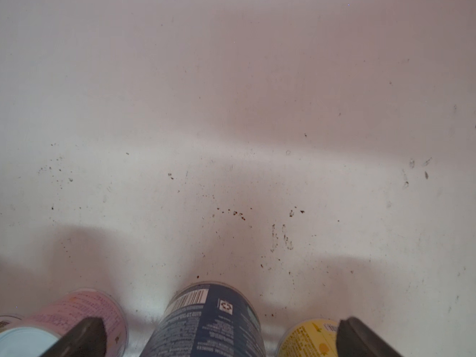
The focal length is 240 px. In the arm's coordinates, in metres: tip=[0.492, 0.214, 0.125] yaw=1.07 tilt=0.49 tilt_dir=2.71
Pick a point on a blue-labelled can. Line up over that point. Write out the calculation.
Blue-labelled can: at (201, 337)
Spot straight below the gripper: (231, 262)
Error right in the picture ≈ -0.015 m
Error up in the picture ≈ -0.021 m
Picture right, in the arm's axes = (cos(yaw), sin(yaw)) = (cos(1.07), sin(1.07)) = (0.480, 0.877)
Picture up, in the arm's axes = (-sin(yaw), cos(yaw)) = (-0.877, 0.480)
Move = error right × picture right + error up × picture up = -0.015 × (0.480, 0.877) + (-0.021) × (-0.877, 0.480) = (0.011, -0.023) m
Target = tip + move = (0.492, 0.214) + (0.011, -0.023) = (0.503, 0.191) m
Length of the move = √(0.011² + (-0.023)²) = 0.025 m
Lined up before moving (within 0.02 m)? 0.025 ≥ 0.02, so no
